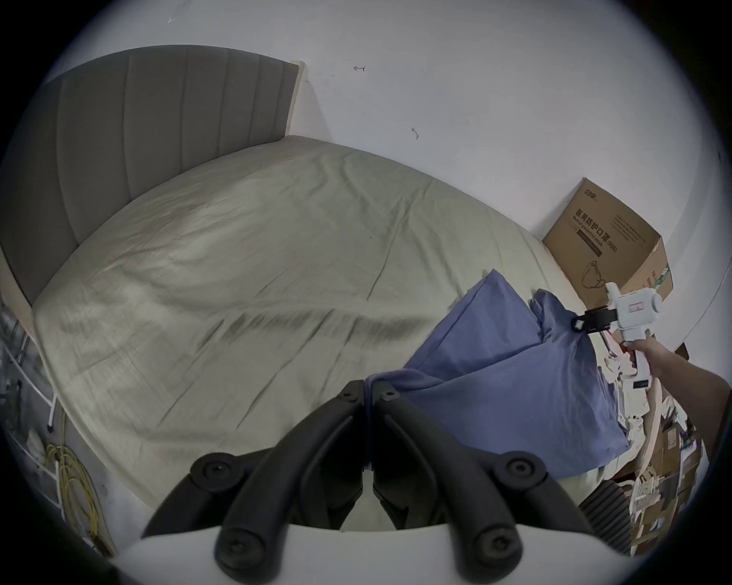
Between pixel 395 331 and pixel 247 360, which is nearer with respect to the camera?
pixel 247 360

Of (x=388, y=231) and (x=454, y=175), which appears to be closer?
(x=388, y=231)

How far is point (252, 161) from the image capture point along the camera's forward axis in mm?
474

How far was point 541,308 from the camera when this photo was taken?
1.239 feet

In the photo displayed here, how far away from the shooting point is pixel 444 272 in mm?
349

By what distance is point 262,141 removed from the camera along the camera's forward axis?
25.28 inches

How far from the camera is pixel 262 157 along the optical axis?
50.8 cm

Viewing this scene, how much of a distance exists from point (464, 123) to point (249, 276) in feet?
3.410

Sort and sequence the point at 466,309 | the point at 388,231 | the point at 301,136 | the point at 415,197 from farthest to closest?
the point at 301,136, the point at 415,197, the point at 388,231, the point at 466,309

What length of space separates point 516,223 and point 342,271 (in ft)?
3.630

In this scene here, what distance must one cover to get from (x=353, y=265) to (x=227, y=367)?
200mm

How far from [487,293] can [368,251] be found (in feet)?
0.731

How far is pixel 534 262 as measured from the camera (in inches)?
23.78

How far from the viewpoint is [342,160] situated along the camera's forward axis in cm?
65.0

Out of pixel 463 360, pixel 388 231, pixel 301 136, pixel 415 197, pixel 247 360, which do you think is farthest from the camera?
pixel 301 136

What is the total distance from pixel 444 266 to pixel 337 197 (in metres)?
0.259

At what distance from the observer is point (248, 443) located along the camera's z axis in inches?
4.93

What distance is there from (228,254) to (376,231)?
0.240m

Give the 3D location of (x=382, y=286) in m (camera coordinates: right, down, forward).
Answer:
(0.021, -0.009, 0.282)

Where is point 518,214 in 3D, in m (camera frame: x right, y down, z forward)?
(0.824, -0.427, 0.935)

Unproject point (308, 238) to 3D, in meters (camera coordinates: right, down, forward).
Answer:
(-0.085, -0.081, 0.305)

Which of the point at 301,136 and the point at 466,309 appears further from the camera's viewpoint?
the point at 301,136

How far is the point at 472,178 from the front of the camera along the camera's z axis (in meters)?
0.871
